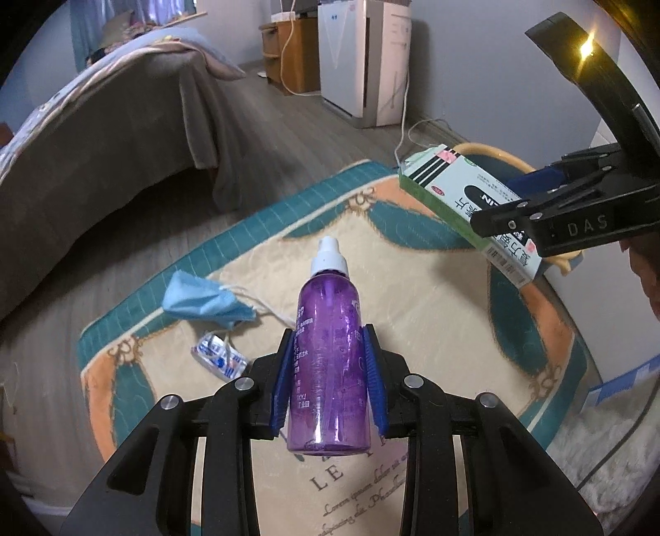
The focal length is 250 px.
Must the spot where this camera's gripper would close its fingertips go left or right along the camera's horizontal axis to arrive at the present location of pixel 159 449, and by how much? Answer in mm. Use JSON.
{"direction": "left", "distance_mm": 44}

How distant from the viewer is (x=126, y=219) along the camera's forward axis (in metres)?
0.643

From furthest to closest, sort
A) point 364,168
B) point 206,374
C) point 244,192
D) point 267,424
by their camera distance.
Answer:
point 244,192, point 364,168, point 206,374, point 267,424

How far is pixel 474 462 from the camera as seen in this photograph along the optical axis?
48 millimetres

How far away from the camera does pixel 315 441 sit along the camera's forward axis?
71 millimetres

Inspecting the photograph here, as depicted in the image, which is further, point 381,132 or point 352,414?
point 381,132

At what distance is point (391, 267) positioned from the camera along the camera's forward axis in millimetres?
250

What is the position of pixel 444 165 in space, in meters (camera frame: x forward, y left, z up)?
(0.156, -0.080, 0.076)

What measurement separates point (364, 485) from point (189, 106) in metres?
0.663

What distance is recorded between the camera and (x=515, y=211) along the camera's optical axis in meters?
0.093

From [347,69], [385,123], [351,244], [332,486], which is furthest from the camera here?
[385,123]

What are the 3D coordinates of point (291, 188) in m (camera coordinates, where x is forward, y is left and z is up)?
(0.680, 0.111, 0.236)

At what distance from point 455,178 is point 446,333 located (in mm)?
135

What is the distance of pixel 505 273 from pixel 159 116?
0.656 metres

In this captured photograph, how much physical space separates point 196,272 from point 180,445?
0.219m

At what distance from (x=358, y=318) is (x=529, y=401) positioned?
203 millimetres

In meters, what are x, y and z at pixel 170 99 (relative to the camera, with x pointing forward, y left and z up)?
(0.373, 0.349, 0.375)

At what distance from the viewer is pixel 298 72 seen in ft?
3.605

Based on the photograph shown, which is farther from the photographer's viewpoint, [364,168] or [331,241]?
[364,168]

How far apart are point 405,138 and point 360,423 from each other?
1.005 meters

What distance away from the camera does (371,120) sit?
2.897 ft

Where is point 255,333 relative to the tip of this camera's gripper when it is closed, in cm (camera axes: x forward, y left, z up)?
(8.6, 6.8, -2.0)

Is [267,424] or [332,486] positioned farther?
[332,486]

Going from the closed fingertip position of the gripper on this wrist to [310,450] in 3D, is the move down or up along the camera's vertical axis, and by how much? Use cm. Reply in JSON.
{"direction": "down", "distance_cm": 2.5}

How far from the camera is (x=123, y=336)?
19.8 centimetres

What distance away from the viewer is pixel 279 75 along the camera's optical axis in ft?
3.698

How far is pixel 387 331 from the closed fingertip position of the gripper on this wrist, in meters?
0.101
